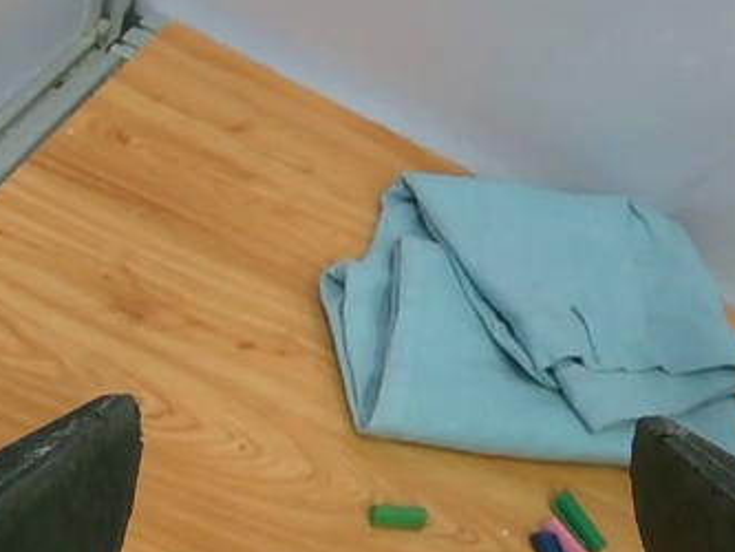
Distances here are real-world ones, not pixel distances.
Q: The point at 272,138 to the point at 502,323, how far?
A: Roughly 22.7 centimeters in a straight line.
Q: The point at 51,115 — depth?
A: Estimated at 60.9 centimeters.
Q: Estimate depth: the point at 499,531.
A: 49.3 centimeters or so.
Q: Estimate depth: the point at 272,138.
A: The camera is 65.3 centimeters from the point at 272,138.
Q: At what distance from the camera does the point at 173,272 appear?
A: I'd estimate 53.4 centimeters.
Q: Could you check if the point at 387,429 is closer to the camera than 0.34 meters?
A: no
